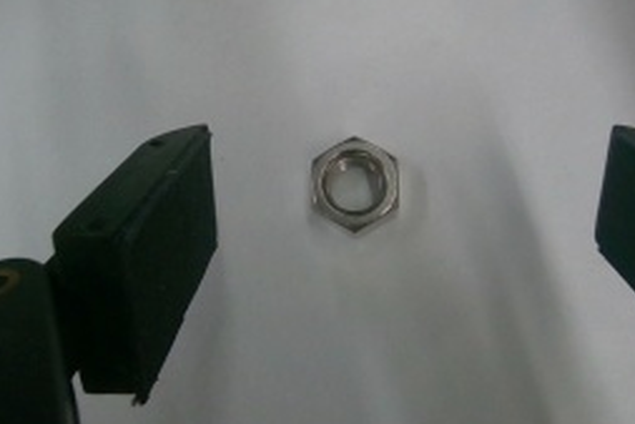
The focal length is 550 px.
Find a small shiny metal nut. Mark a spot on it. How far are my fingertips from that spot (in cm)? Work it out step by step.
Where the fingertips would meet: at (398, 166), depth ≈ 11.2 cm
Small shiny metal nut: at (355, 154), depth ≈ 13.1 cm
Forward = object depth - fingertip depth = 13.1 - 11.2 = 1.9 cm
Right of the fingertips ≈ -0.9 cm
Down from the fingertips ≈ -0.2 cm
Distance = √(forward² + right² + down²) = √(1.9² + (-0.9)² + (-0.2)²) = 2.1 cm
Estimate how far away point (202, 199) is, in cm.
9.1
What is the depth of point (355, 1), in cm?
15.5
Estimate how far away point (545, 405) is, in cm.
12.3
